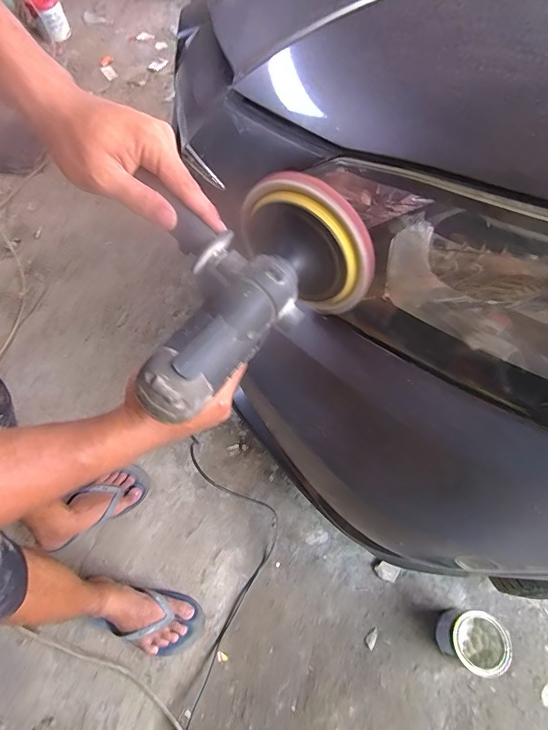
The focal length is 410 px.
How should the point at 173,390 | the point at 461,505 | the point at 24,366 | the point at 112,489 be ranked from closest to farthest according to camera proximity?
the point at 173,390 → the point at 461,505 → the point at 112,489 → the point at 24,366

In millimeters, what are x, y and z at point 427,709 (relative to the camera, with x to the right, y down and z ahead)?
(321, 720, 850)

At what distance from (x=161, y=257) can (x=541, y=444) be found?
1.363 meters

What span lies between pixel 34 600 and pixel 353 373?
24.84 inches

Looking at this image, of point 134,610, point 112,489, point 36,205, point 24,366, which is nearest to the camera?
point 134,610

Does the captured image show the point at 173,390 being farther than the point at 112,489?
No

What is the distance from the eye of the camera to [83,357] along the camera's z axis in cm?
126.6

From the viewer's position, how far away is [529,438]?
34.1 centimetres

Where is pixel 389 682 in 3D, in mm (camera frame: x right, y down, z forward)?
(247, 678, 868)

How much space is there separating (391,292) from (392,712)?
35.38 inches

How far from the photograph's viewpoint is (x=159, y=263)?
1.447 meters

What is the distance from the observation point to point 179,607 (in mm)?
924

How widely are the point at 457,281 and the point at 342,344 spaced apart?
5.31 inches

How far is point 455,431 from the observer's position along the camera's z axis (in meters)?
0.377

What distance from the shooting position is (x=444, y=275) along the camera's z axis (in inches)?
16.93

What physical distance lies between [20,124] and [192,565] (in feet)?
6.696

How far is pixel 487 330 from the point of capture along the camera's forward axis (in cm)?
43.9

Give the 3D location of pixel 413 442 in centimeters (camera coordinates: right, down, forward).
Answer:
(13.9, 7.7, 40.6)

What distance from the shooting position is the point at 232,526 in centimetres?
103.7

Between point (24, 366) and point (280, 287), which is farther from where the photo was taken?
point (24, 366)

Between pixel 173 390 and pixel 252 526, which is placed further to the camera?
pixel 252 526

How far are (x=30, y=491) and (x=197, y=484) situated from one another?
78.3 centimetres

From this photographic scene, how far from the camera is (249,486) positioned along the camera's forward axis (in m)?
1.070
